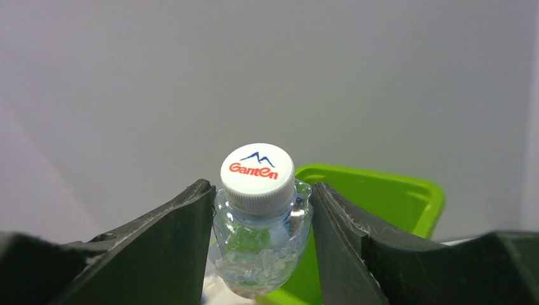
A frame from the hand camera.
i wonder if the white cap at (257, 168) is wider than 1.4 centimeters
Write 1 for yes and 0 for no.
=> 1
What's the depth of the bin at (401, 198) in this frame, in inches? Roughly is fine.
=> Along the camera's viewing axis, the bin at (401, 198) is 19 inches out.
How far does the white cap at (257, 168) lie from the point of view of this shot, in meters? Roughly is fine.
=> The range from the camera to the white cap at (257, 168) is 0.12 meters.
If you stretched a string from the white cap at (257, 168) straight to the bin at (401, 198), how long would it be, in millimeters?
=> Straight-line distance, the white cap at (257, 168) to the bin at (401, 198): 448 millimeters.
